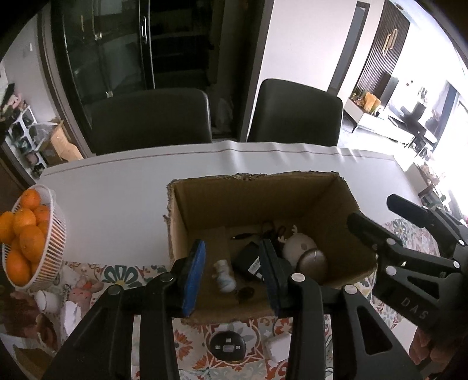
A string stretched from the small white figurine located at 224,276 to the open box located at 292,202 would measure 15.7 cm.
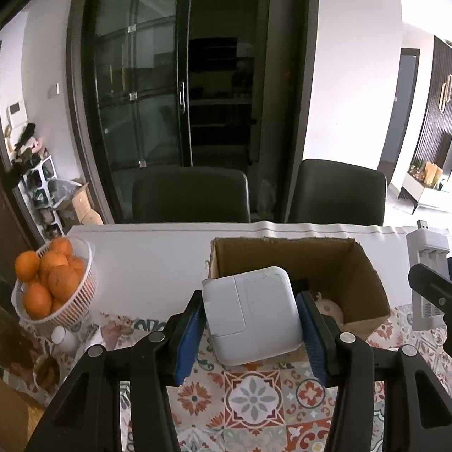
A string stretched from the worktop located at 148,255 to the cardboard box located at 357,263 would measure 45.6 cm.
